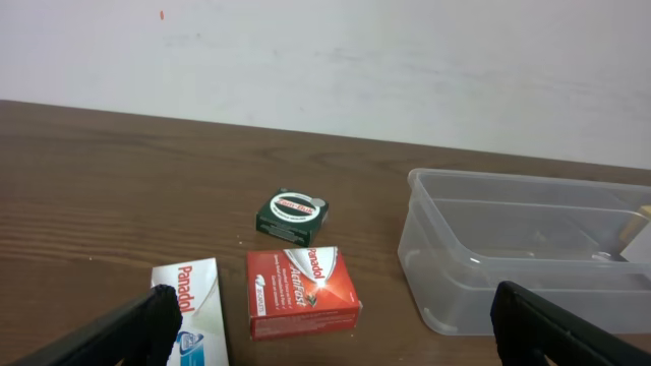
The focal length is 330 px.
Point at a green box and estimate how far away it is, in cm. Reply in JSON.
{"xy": [292, 215], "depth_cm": 36.0}
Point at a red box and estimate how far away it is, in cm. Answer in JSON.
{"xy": [303, 301], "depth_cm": 26.1}
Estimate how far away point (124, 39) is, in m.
0.519
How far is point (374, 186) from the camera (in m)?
0.488
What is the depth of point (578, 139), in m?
0.658
